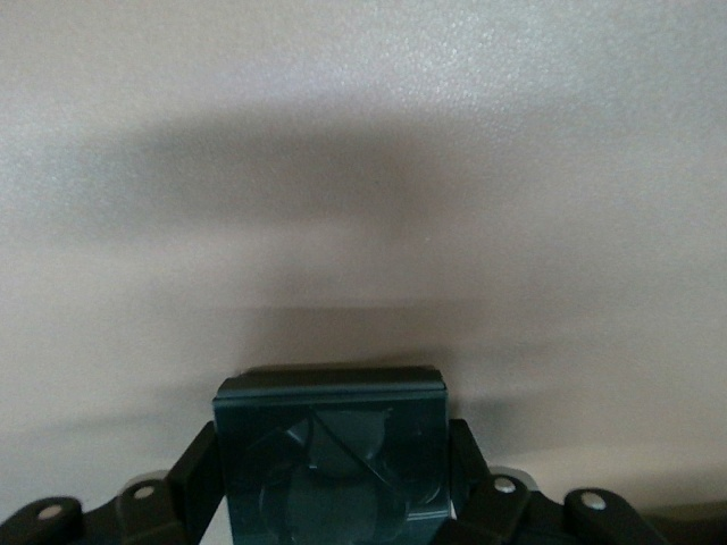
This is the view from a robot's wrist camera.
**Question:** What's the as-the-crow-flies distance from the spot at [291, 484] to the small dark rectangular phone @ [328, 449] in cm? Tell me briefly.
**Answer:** Approximately 1.7 cm.

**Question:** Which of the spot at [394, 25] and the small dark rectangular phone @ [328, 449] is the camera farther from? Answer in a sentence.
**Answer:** I think the small dark rectangular phone @ [328, 449].

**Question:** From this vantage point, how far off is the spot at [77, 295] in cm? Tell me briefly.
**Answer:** Depth: 14.3 cm.

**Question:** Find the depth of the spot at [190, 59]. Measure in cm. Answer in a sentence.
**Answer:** I'd say 11.8 cm.

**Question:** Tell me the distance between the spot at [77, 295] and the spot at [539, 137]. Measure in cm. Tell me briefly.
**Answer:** ~15.0 cm

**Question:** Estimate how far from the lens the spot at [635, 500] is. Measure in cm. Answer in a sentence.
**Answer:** The spot at [635, 500] sits about 15.7 cm away.

